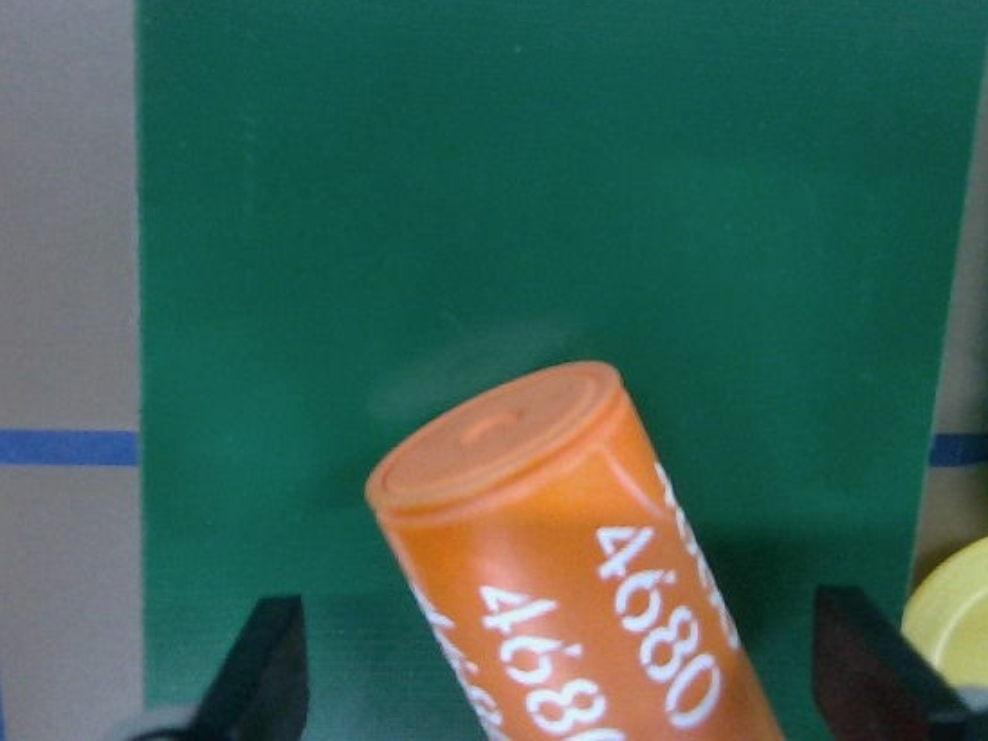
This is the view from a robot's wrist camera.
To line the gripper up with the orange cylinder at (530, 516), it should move 0.6 cm to the left and 3.2 cm up.
